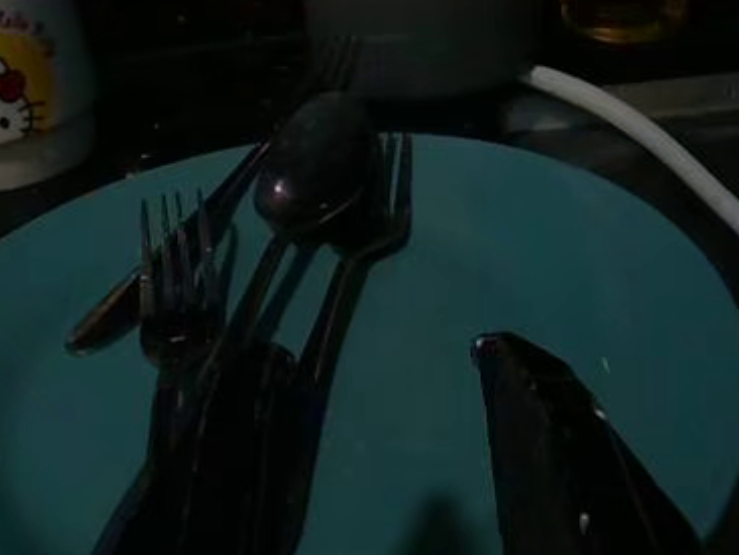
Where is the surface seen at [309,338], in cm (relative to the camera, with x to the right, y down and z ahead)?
(-1.7, 1.6, 22.4)

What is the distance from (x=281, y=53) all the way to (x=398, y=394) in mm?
297

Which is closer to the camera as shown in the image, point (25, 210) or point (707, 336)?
point (707, 336)

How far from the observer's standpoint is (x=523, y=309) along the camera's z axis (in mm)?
226

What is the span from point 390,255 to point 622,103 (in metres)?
0.177

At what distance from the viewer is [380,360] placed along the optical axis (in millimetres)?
219

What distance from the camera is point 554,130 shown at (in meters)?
0.391

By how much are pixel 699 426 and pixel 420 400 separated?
0.066m

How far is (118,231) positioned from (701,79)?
0.281 metres

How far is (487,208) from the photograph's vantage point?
0.259 metres

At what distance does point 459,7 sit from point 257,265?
0.162m

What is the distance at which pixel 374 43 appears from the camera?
1.171 feet

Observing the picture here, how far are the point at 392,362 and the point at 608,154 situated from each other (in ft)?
0.673

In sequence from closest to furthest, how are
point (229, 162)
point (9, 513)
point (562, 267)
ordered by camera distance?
point (9, 513)
point (562, 267)
point (229, 162)

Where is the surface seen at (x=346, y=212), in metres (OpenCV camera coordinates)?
(-0.008, -0.021, 0.264)

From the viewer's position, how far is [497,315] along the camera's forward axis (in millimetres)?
227

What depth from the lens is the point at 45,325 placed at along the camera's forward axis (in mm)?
242

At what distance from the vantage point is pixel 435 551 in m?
0.165

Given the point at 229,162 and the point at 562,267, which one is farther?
the point at 229,162

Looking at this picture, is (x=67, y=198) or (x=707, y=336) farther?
(x=67, y=198)

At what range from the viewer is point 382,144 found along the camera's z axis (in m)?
0.288

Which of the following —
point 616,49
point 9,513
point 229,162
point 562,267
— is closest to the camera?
point 9,513

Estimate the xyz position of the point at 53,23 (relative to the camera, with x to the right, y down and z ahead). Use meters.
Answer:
(-0.131, -0.105, 0.329)
